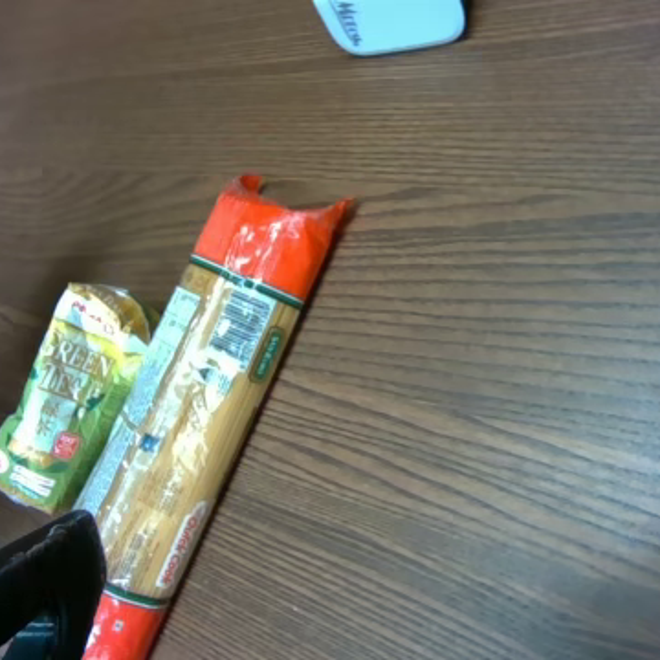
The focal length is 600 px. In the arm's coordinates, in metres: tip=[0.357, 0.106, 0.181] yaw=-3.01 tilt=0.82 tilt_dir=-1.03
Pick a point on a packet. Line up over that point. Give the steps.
Packet: at (46, 448)
Spot straight below the gripper: (560, 525)
Gap right in the image: about -0.281 m
Gap up in the image: about 0.039 m
Image right, in the arm's axes = (cos(yaw), sin(yaw)) = (cos(-3.01), sin(-3.01)) = (-0.991, -0.131)
Image up, in the arm's axes = (-sin(yaw), cos(yaw)) = (0.131, -0.991)
Move = gap right * image right + gap up * image up = -0.281 * (-0.991, -0.131) + 0.039 * (0.131, -0.991) = (0.284, -0.002) m
Goal = tip + move = (0.357, 0.106) + (0.284, -0.002) = (0.641, 0.104) m
Length of the move = sqrt(0.284^2 + (-0.002)^2) = 0.284 m
Lined up already (within 0.02 m)? 0.284 >= 0.02, so no
